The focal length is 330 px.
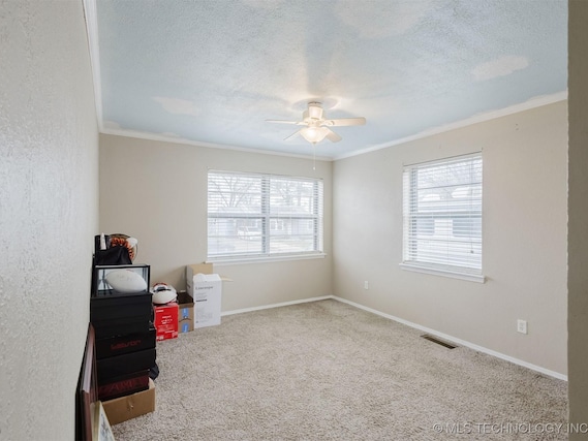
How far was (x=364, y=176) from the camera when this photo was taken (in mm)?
4899

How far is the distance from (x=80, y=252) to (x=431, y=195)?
3671mm

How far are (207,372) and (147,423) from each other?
0.75 meters

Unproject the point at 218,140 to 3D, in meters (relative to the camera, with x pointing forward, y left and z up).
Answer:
(4.39, 1.01, 1.06)

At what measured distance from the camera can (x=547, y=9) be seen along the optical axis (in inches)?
66.0

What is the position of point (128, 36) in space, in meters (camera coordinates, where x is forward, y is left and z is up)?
(1.93, 0.97, 1.08)

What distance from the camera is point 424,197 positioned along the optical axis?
13.4ft

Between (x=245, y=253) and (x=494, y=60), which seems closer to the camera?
(x=494, y=60)

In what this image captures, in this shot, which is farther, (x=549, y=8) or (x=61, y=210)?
(x=549, y=8)

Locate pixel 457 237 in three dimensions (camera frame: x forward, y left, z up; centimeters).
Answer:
(373, -184, -19)

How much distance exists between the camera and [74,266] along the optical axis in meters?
1.22

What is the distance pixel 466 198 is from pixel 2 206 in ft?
12.9

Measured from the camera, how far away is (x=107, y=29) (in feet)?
6.08

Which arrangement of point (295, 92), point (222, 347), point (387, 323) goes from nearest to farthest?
1. point (295, 92)
2. point (222, 347)
3. point (387, 323)

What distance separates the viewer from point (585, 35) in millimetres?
706

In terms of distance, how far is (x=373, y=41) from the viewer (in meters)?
1.95

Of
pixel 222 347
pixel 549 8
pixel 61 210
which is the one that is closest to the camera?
pixel 61 210

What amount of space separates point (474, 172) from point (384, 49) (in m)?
2.11

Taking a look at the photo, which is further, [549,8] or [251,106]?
[251,106]

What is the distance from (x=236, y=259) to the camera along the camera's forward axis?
4.71 meters

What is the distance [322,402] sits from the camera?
2457 millimetres

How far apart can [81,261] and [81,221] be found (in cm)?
18

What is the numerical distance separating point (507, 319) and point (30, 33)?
3.90 metres
